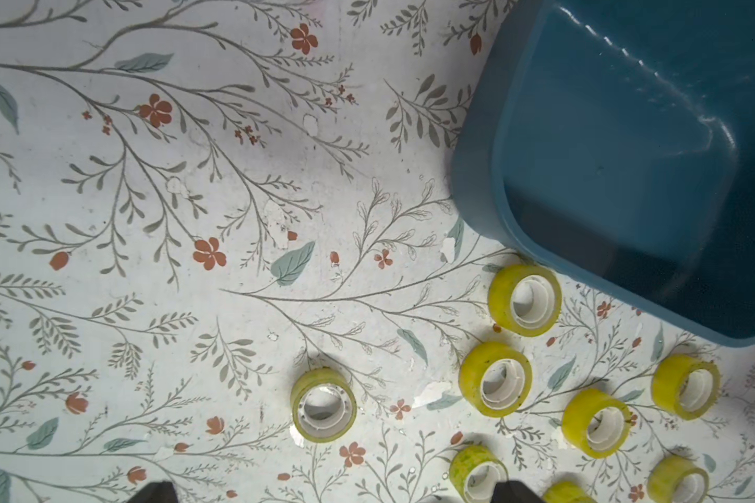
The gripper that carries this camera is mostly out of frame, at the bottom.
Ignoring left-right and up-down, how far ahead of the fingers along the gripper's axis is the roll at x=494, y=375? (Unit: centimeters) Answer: About 15.2 centimeters.
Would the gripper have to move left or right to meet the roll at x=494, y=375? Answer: Right, that's it.
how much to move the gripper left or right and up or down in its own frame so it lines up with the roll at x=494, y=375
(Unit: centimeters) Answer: Go 11.5 centimeters to the right and 8.0 centimeters down.
